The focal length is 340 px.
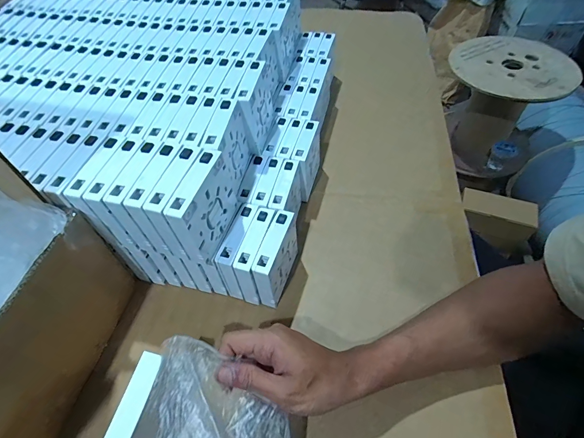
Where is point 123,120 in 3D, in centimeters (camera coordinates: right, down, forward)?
(-19.0, -11.1, 38.1)

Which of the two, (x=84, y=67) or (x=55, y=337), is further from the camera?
(x=84, y=67)

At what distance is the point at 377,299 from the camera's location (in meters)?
0.42

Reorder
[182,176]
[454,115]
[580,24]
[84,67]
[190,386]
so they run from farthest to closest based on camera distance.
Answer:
[580,24] > [454,115] > [84,67] > [182,176] > [190,386]

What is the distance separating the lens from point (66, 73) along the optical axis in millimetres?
446

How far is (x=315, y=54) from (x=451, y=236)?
38.5cm

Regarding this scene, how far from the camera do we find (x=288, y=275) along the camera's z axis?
43.8 centimetres

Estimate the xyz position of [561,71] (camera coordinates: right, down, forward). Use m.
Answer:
(0.738, -0.406, 0.940)

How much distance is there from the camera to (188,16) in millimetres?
530

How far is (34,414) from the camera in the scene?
309 mm

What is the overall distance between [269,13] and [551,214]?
3.428ft

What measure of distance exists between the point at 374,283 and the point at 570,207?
3.212 ft

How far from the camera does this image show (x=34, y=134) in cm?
36.6

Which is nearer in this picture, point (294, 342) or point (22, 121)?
point (294, 342)

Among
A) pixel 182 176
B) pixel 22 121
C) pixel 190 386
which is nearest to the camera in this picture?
pixel 190 386

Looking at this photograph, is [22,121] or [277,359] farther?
[22,121]

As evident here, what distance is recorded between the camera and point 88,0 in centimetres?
57.5

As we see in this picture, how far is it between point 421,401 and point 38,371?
36.5 cm

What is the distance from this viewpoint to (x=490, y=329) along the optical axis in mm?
328

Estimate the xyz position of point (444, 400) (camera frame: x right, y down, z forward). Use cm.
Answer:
(15.3, 18.2, 34.3)

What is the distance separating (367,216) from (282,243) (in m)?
0.16

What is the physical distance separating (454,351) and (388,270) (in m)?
0.14

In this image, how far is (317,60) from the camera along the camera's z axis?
589mm
